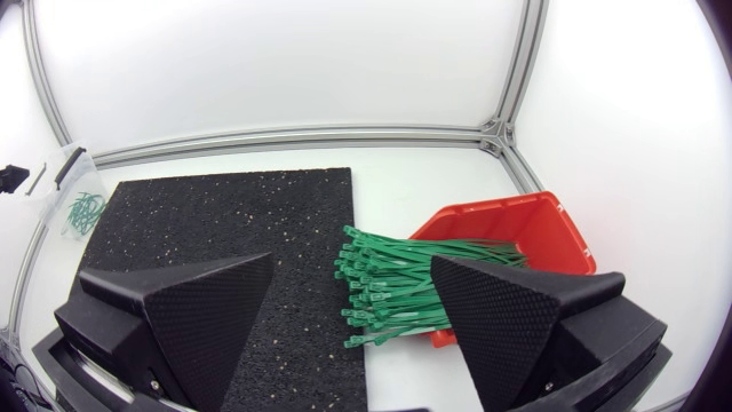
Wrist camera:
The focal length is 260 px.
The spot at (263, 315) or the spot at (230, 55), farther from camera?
The spot at (230, 55) is deeper.
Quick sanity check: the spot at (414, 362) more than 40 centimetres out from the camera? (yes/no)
No.
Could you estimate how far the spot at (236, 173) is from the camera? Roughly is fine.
The spot at (236, 173) sits about 48 centimetres away.
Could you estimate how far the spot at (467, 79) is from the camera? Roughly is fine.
49 centimetres from the camera.
